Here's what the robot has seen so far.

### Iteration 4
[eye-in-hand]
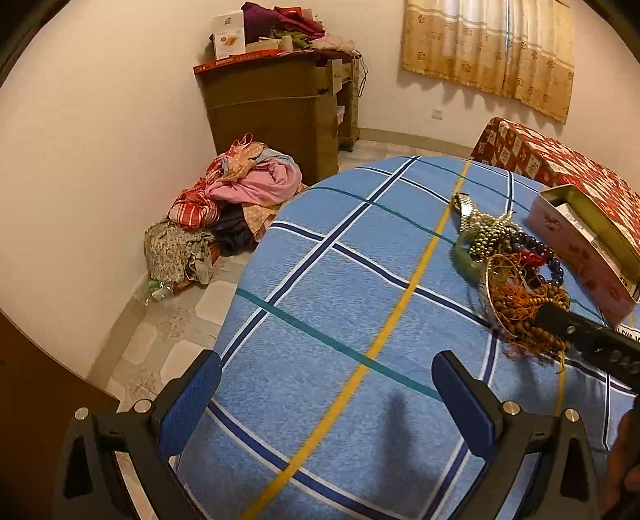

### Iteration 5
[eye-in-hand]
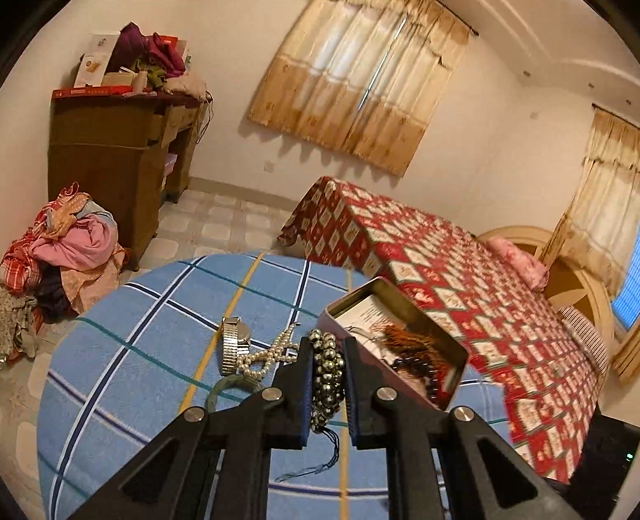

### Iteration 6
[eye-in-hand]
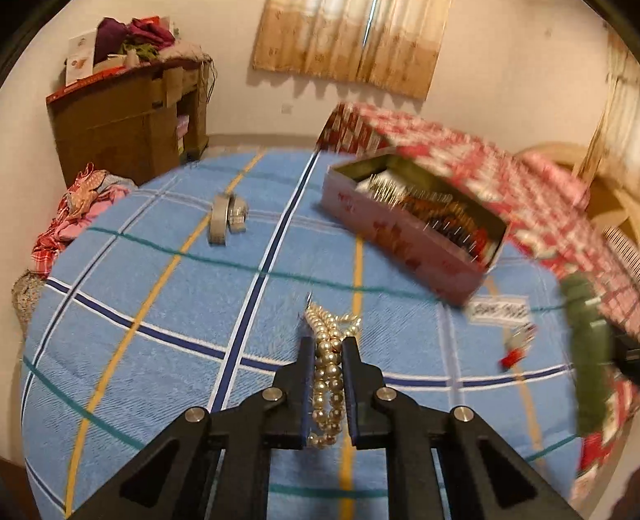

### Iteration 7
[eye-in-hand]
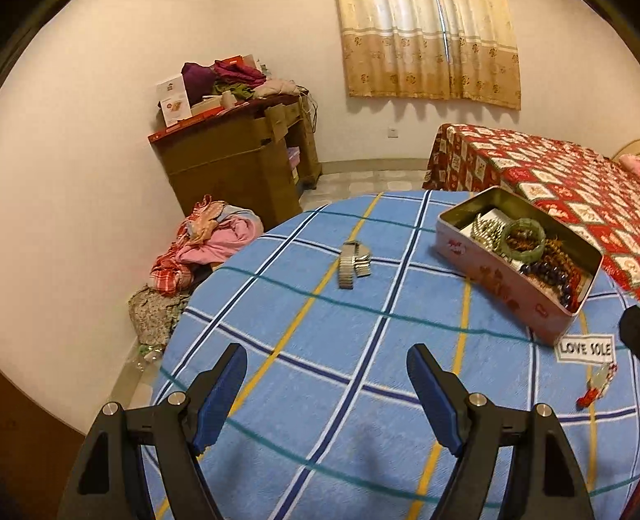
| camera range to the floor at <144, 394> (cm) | 80 |
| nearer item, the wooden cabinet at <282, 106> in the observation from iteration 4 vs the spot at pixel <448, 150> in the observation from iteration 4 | wooden cabinet at <282, 106> in the observation from iteration 4 |
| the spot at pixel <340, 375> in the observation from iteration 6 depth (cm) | 11 |
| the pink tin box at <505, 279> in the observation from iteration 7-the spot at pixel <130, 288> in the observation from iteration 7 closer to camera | pink tin box at <505, 279> in the observation from iteration 7 |
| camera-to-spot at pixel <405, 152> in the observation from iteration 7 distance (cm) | 198 |
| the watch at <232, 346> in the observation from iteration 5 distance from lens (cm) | 24 |
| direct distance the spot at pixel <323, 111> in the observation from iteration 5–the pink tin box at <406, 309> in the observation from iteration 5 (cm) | 188 |
